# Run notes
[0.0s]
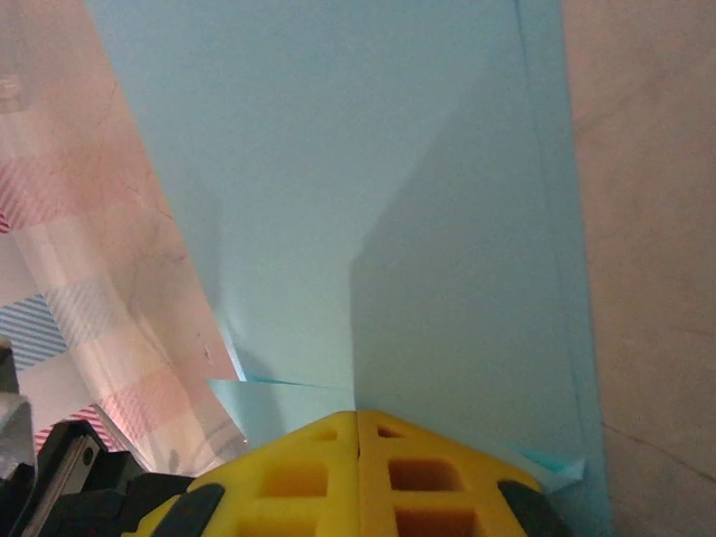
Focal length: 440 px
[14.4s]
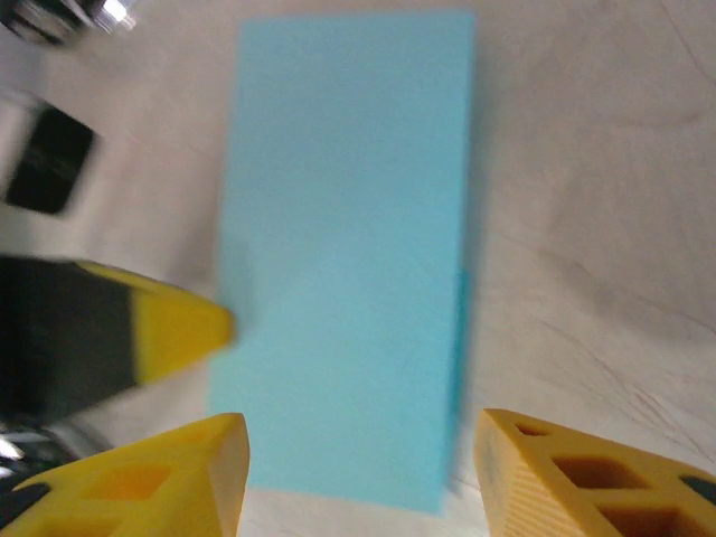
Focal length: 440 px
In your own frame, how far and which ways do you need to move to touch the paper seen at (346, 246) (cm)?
Left 0.4 centimetres, up 0.3 centimetres and forward 9.4 centimetres
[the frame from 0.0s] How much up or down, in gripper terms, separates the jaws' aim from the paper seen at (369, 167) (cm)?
Up 5.7 centimetres
